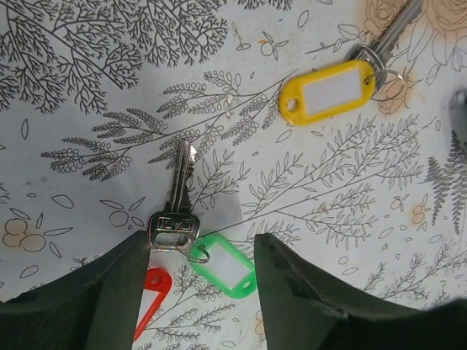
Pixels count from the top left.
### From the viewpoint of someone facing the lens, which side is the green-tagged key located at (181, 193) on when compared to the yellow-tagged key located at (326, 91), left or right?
Right.

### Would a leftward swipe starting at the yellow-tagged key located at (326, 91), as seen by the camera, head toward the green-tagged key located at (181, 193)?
Yes.

